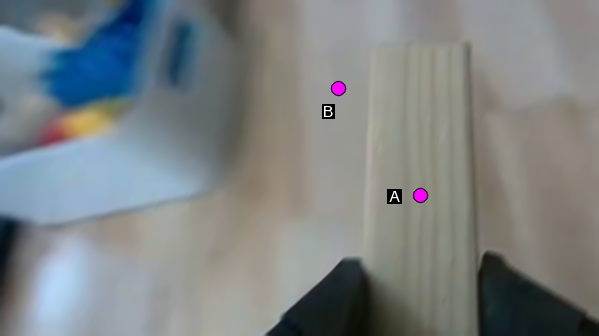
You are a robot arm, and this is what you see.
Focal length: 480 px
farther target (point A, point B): Point B
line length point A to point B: 21.1 cm
